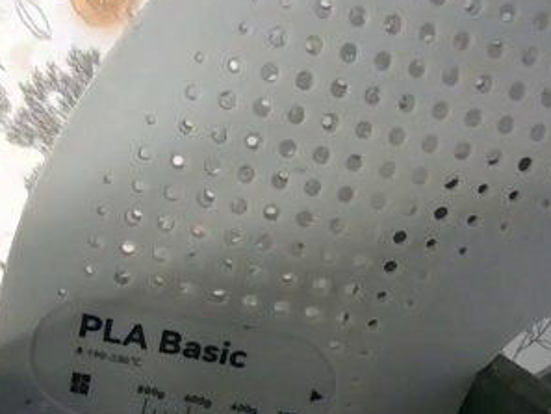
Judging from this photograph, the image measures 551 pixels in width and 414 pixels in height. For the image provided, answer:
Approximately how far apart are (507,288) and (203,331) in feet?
0.143

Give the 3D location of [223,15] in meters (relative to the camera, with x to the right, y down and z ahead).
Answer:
(-0.007, -0.024, 0.103)

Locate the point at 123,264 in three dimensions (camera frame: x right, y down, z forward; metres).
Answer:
(-0.021, 0.008, 0.110)

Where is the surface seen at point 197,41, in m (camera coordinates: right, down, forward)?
(-0.010, -0.021, 0.103)

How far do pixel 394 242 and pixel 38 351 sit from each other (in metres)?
0.053

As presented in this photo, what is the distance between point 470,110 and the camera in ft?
0.353

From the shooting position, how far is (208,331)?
11.3 centimetres

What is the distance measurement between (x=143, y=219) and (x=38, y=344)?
2.4 centimetres

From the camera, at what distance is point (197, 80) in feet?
0.343

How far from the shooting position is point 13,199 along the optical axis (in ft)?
1.048

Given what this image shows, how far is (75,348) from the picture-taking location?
0.113 m

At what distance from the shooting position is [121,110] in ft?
0.343

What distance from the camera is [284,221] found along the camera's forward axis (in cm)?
10.9

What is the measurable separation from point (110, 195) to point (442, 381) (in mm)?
55

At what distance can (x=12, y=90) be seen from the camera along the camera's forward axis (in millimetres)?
319

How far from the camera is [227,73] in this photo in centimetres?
10.4

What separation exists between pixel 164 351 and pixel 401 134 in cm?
4.5
